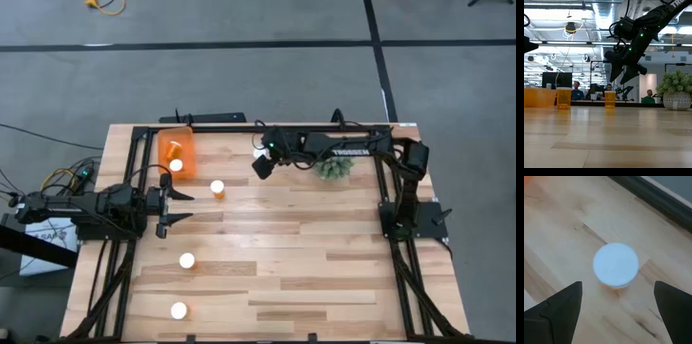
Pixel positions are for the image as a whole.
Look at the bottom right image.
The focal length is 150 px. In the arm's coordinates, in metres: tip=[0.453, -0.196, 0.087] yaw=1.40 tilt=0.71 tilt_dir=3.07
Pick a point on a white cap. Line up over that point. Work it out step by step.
White cap: pixel (615, 264)
Where the gripper would land: (618, 299)
Offset right in the image ≈ -0.003 m
Offset up in the image ≈ 0.027 m
Image right, in the arm's axes = (cos(yaw), sin(yaw)) = (cos(1.40), sin(1.40)) = (0.170, 0.985)
Image up, in the arm's axes = (-sin(yaw), cos(yaw)) = (-0.985, 0.170)
Move = offset right × image right + offset up × image up = -0.003 × (0.170, 0.985) + 0.027 × (-0.985, 0.170) = (-0.027, 0.002) m
Target = tip + move = (0.453, -0.196) + (-0.027, 0.002) = (0.426, -0.194) m
Length of the move = √((-0.027)² + 0.002²) = 0.027 m
Lined up already (within 0.02 m)? 0.027 ≥ 0.02, so no
